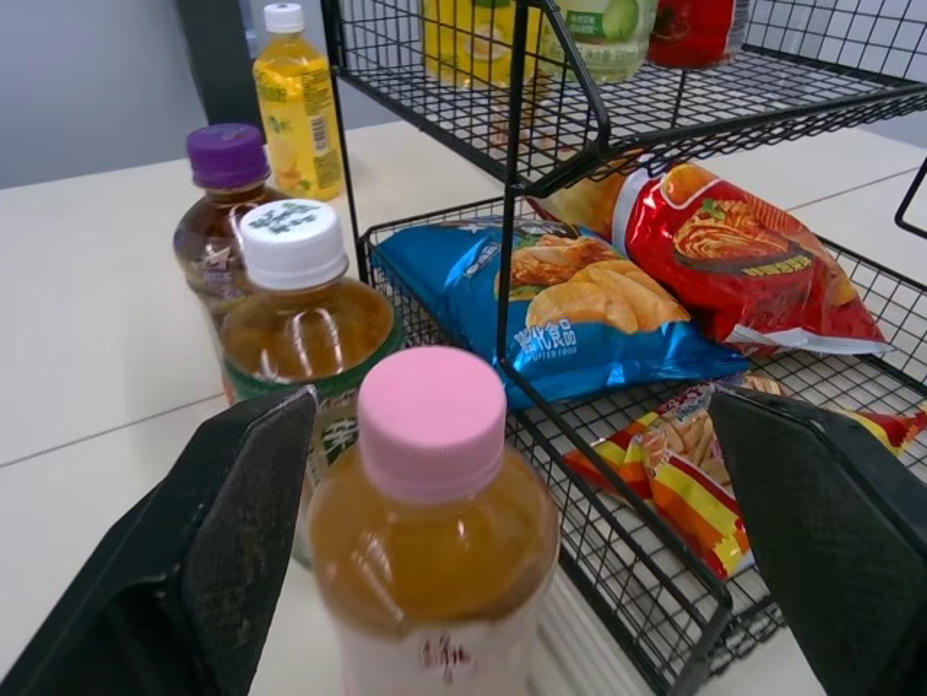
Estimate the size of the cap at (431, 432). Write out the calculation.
True size ≈ 3.2 cm
Edge pixels: (431, 347), (431, 503)
Apparent size = 503 - 347 = 156 px
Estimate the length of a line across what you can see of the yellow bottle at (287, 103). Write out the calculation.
True size ≈ 6.0 cm
Edge pixels: (261, 108), (332, 96)
Apparent size = √((332 - 261)² + (108 - 96)²) = 72 px
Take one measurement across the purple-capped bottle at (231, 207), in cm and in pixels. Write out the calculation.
True size ≈ 8.6 cm
Edge pixels: (215, 328), (243, 125)
Apparent size = √((243 - 215)² + (328 - 125)²) = 205 px
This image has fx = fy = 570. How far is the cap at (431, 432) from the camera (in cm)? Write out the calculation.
Depth = focal length × true size / apparent size = 570 × 3.2 / 156 = 11.7 cm
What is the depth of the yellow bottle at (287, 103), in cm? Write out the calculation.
Depth = focal length × true size / apparent size = 570 × 6.0 / 72 = 47.5 cm
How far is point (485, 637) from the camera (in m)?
0.12
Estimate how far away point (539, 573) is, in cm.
12.7
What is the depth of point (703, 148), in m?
0.18
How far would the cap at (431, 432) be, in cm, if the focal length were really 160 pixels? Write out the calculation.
Depth = focal length × true size / apparent size = 160 × 3.2 / 156 = 3.3 cm
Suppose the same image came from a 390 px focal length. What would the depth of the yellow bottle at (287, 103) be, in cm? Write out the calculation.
Depth = focal length × true size / apparent size = 390 × 6.0 / 72 = 32.5 cm
